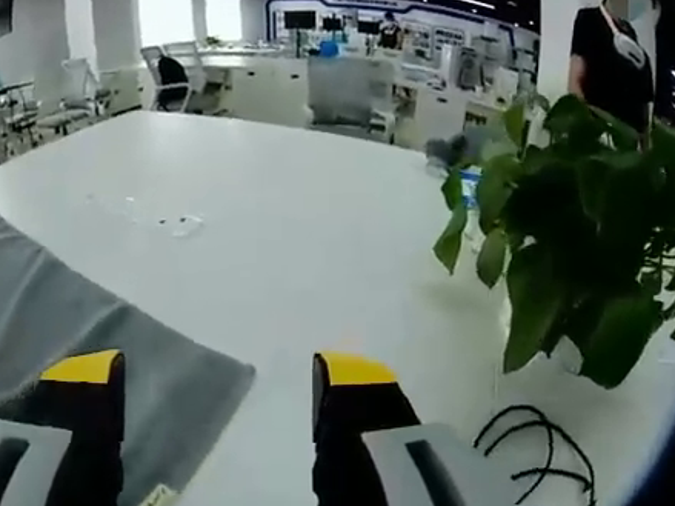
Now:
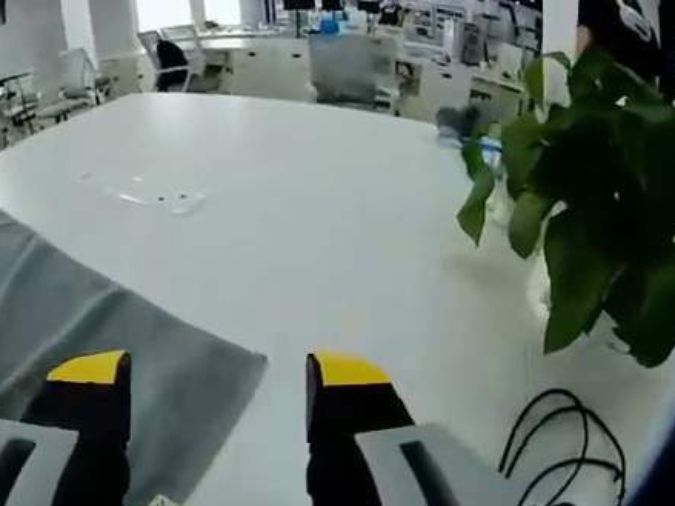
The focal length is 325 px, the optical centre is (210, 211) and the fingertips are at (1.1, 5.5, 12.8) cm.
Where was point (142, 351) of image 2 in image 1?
[145, 361]
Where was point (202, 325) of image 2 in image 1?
[196, 339]
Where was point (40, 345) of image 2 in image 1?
[51, 355]
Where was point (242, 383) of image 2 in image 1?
[234, 391]
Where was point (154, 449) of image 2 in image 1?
[155, 448]
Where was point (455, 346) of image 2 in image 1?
[423, 364]
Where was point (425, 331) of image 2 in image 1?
[396, 350]
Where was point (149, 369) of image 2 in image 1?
[152, 378]
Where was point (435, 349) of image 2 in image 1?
[405, 366]
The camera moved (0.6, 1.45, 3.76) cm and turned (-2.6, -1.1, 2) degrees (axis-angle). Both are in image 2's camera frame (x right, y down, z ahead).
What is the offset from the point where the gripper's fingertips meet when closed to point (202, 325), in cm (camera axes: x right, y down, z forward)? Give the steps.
Match in image 1: (196, 339)
Lens distortion: small
Without the rotation = (196, 339) rotated by (2.6, 1.1, -2) degrees = (207, 322)
Shift in x = 207 - 202 = 5 px, too small to triangulate
Depth ≈ 28.6 cm
Right of the camera ≈ -0.8 cm
Down from the camera ≈ 10.5 cm
From the fingertips = (right, down, depth) - fingertips = (-0.8, 10.5, 28.6) - (1.1, 5.5, 12.8) = (-1.9, 5.0, 15.8) cm
Is that point where the fingertips would close? no
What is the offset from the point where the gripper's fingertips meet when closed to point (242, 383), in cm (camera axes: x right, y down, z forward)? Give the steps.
Match in image 1: (234, 391)
Lens distortion: too large to triangulate
Depth ≈ 23.2 cm
Right of the camera ≈ 2.6 cm
Down from the camera ≈ 13.7 cm
From the fingertips = (right, down, depth) - fingertips = (2.6, 13.7, 23.2) - (1.1, 5.5, 12.8) = (1.5, 8.2, 10.4) cm
Is that point where the fingertips would close? no
